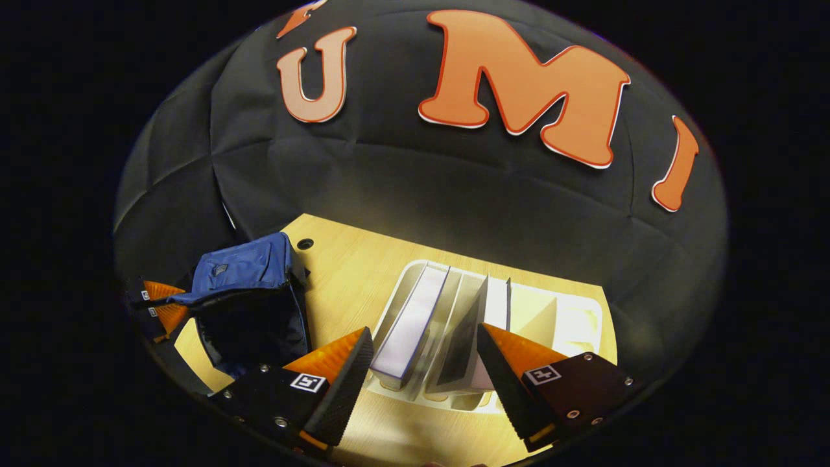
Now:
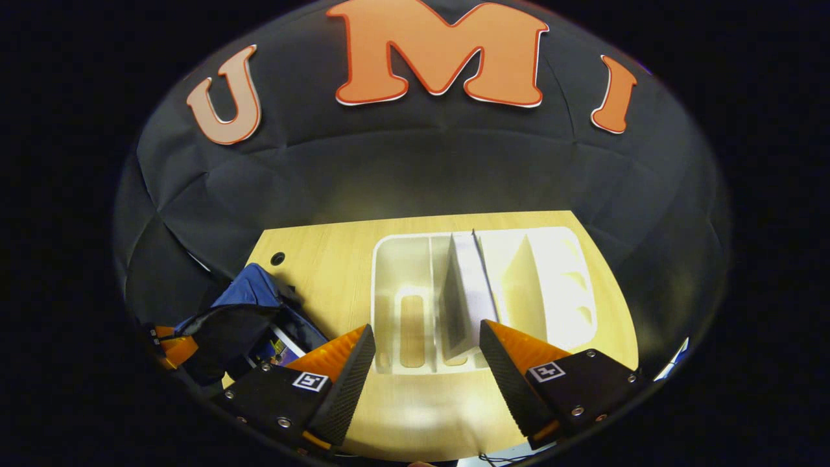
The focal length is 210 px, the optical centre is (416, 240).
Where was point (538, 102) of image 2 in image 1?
[607, 164]
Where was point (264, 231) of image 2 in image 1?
[303, 214]
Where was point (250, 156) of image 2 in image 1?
[318, 140]
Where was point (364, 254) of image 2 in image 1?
[391, 270]
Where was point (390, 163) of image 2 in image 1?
[448, 190]
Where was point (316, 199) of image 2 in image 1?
[364, 202]
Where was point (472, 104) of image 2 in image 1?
[543, 152]
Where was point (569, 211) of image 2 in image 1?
[600, 287]
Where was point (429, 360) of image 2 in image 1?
[411, 387]
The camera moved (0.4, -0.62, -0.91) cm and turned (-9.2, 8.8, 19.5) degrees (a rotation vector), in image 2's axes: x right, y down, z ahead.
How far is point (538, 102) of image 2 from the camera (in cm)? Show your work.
In image 1: (607, 164)
Lens distortion: too large to triangulate
Depth ≈ 24.5 cm
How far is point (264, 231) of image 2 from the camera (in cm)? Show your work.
In image 1: (303, 214)
Lens distortion: too large to triangulate
Depth ≈ 60.0 cm
